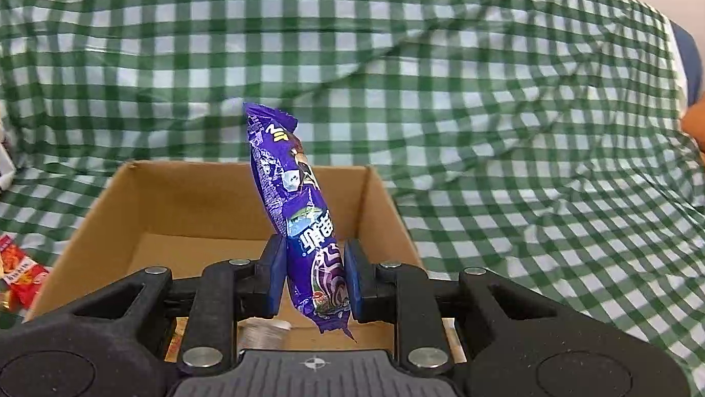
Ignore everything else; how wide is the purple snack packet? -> 2.2 centimetres.
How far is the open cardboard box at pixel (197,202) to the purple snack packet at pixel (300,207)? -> 30.8 centimetres.
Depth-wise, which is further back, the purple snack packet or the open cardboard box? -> The open cardboard box.
